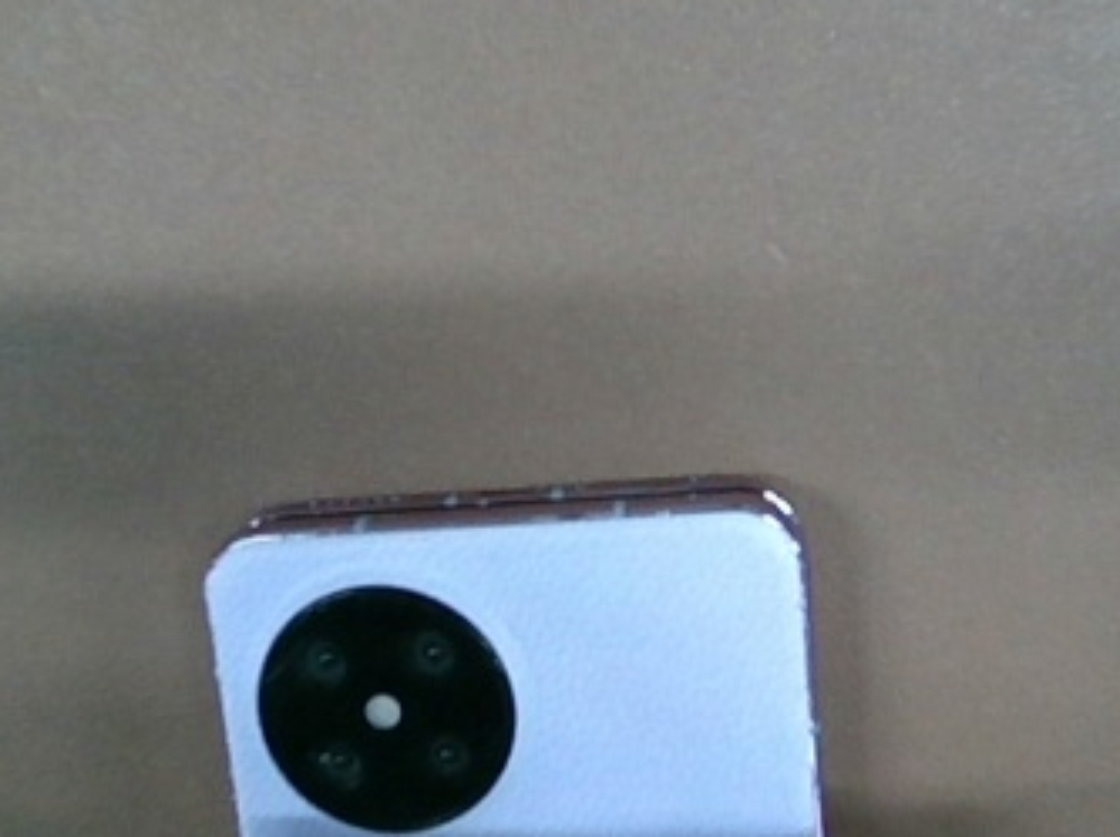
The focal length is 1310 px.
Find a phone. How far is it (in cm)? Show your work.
Pixel: (523, 714)
Edges: (240, 832), (817, 799)
Size in pixels = sqrt((817 - 240)**2 + (832 - 799)**2) = 578 px
True size ~ 6.9 cm
Distance from the camera = focal length * true size / size in pixels = 1310 * 6.9 / 578 = 15.6 cm
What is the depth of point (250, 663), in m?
0.152
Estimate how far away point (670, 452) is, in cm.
16.2
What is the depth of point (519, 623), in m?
0.150
